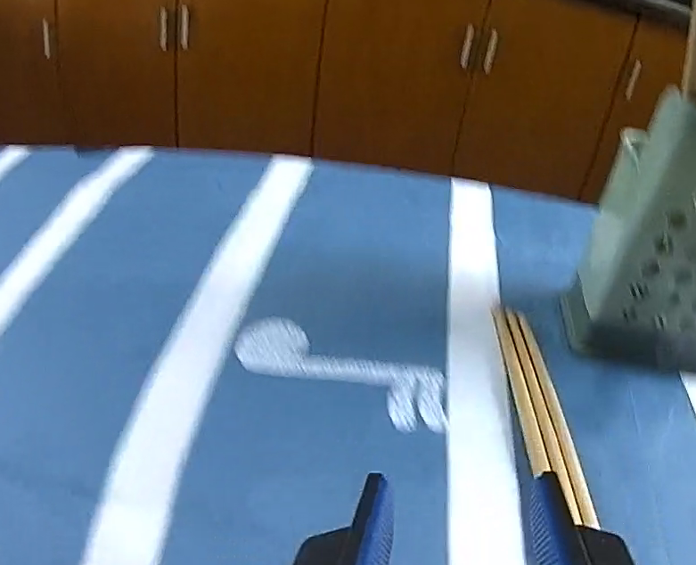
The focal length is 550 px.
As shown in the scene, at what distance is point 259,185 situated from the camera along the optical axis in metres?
0.373

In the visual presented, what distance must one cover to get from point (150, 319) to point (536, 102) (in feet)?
4.218

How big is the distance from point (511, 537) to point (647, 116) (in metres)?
1.433

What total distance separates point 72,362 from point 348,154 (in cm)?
128.0

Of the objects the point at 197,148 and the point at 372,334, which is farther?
the point at 197,148

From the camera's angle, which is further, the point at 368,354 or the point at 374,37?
the point at 374,37

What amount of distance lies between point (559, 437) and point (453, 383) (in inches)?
2.12

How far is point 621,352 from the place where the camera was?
0.258 m

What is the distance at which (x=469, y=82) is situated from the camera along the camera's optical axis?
1.297 m

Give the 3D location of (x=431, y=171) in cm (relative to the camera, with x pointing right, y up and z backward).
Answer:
(21.9, 30.4, -146.1)

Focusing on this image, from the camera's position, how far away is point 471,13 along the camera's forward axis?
118.9cm

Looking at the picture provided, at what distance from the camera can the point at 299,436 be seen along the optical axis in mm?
215

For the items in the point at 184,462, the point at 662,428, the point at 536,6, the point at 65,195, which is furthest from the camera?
the point at 536,6

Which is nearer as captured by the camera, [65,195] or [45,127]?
[65,195]

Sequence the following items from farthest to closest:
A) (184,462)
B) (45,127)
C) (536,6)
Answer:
1. (45,127)
2. (536,6)
3. (184,462)

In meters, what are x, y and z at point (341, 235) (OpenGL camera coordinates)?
(-0.004, 0.028, -0.332)

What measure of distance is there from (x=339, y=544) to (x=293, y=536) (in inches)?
3.93

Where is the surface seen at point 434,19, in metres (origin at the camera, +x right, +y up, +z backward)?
(0.177, 0.640, -1.207)

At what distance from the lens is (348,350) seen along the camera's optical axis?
256 millimetres

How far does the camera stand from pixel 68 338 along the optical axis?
0.818 feet

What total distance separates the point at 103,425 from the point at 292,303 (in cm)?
11.3

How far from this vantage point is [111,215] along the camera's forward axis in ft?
1.103

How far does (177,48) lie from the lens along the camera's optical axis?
128.9 cm
